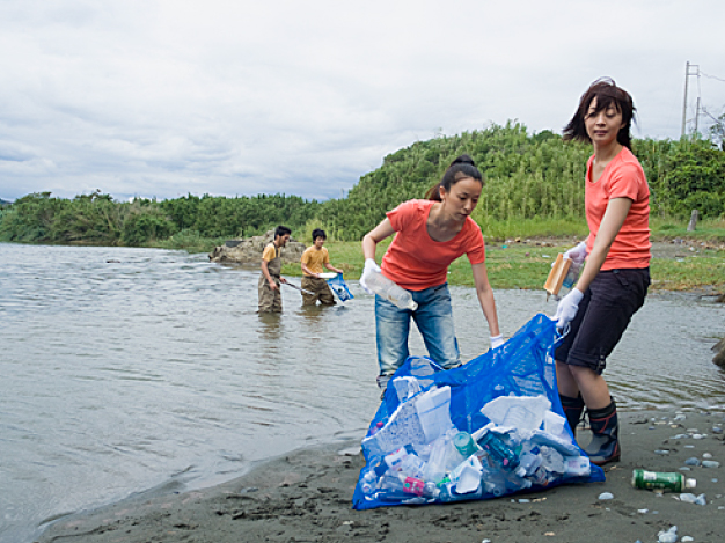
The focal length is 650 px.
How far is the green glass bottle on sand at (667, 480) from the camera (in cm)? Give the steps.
Opposite edges: (631, 478), (696, 484)
Actual size ≈ 32.3 cm
Size in pixels = √((696 − 631)² + (484 − 478)²) = 65 px
Distance = focal length × actual size ÷ size in pixels = 650 × 32.3 ÷ 65 = 323.0 cm
